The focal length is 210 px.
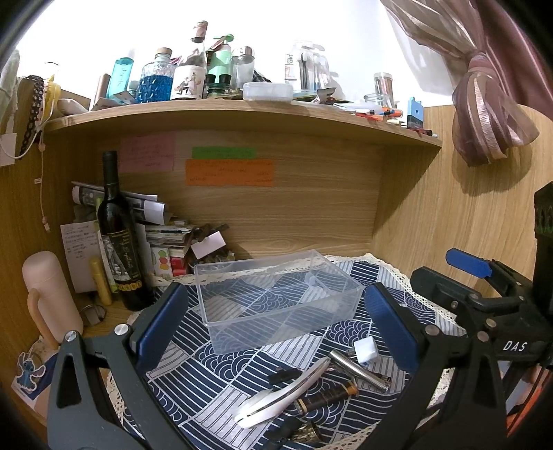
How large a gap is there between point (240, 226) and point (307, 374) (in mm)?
373

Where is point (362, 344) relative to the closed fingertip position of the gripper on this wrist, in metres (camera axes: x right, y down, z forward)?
(0.122, 0.134, 0.116)

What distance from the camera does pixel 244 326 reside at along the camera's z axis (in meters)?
0.251

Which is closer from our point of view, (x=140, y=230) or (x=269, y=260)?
(x=140, y=230)

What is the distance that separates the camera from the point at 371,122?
0.283 m

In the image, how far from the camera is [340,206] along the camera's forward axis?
55.8cm

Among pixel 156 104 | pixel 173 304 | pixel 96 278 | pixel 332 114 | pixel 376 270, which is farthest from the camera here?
pixel 376 270

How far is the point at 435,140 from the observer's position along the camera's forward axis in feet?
1.047

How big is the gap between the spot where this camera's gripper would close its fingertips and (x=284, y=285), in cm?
33.3

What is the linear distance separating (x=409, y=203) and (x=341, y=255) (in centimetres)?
25.1

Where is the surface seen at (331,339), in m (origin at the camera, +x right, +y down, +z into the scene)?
(0.090, 0.185, 0.298)

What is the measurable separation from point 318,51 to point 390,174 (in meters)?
0.377

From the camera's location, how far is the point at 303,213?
54.2cm

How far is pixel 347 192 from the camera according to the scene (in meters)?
0.549

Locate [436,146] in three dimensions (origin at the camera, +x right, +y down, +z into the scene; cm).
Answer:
(34.0, -16.5, 33.5)

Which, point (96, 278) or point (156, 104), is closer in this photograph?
point (156, 104)

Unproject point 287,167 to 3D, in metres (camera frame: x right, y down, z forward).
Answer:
(0.027, -0.136, 0.495)

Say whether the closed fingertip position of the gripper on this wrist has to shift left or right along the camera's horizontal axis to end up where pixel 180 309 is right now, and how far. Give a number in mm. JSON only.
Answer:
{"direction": "left", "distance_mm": 47}

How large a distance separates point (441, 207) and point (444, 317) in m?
0.231

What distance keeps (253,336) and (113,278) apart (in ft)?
0.971

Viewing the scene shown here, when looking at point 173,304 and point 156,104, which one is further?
point 156,104

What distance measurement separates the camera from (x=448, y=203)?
1.086 ft

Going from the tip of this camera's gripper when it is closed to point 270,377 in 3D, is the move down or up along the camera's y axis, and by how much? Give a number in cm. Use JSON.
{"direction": "down", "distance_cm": 16.8}

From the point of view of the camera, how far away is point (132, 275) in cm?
30.1

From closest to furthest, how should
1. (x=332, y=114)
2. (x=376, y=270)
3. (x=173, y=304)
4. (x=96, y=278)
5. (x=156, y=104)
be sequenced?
(x=173, y=304), (x=156, y=104), (x=332, y=114), (x=96, y=278), (x=376, y=270)

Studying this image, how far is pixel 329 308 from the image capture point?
0.309 meters

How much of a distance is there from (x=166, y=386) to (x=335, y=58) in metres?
0.774
